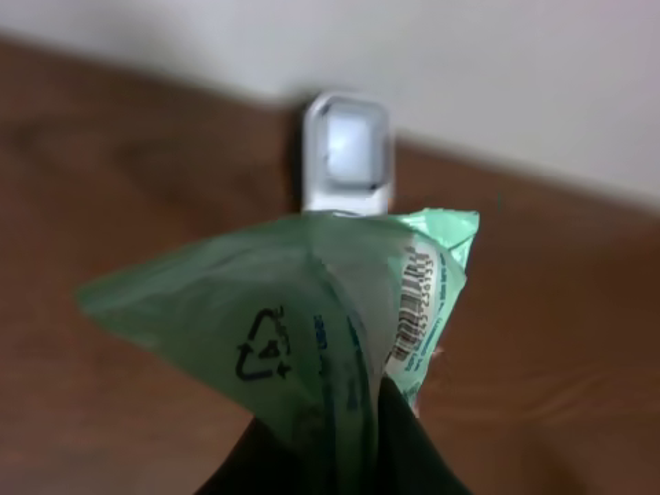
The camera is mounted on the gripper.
Prompt: Which is nearer in depth, the green plastic packet at (281, 323) or the surface at (516, 69)?
Response: the green plastic packet at (281, 323)

Prompt: Now find how far the surface at (164, 378) is from the green plastic packet at (281, 323). Roughly is fine.
Response: about 33 cm

Prompt: Nearer to camera: the surface at (77, 437), or the surface at (105, 72)?
Response: the surface at (77, 437)

Prompt: What distance separates the surface at (77, 437) from the white boxy scanner at (347, 157)? Roughly is fine.
Response: about 32 cm

Prompt: what depth is the white boxy scanner at (347, 157) at
Roughly is fine.
Response: about 42 cm

Prompt: How far off is the surface at (627, 237) from the surface at (618, 206)? Roughly is fine.
Response: about 5 cm

